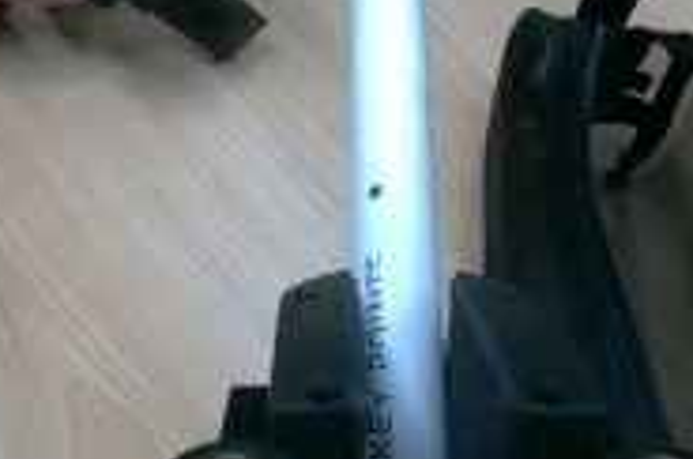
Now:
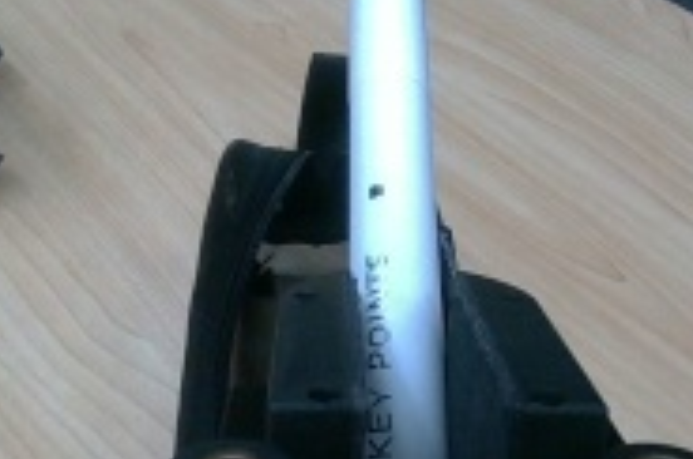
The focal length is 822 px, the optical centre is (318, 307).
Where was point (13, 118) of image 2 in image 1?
out of view
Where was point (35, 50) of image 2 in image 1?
out of view
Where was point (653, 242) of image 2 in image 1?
out of view
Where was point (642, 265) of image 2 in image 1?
out of view
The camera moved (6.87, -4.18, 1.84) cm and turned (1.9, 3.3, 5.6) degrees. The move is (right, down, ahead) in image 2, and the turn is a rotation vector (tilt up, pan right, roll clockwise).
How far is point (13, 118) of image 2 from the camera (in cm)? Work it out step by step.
Same point in image 1: out of view, so can't triangulate
Depth ≈ 34.1 cm
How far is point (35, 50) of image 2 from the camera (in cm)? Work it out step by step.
Same point in image 1: out of view, so can't triangulate
Depth ≈ 37.0 cm
